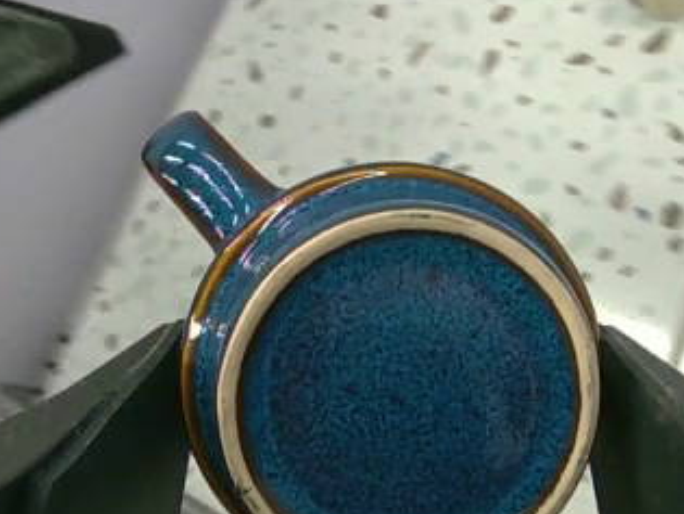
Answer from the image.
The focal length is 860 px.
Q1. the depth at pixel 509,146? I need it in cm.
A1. roughly 65.1 centimetres

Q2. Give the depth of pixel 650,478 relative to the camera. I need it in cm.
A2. roughly 10.0 centimetres

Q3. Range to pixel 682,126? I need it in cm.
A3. roughly 57.3 centimetres

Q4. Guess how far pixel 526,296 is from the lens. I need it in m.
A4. roughly 0.112 metres

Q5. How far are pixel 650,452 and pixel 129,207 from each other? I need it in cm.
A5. roughly 84.5 centimetres

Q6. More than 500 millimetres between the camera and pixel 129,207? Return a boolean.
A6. true

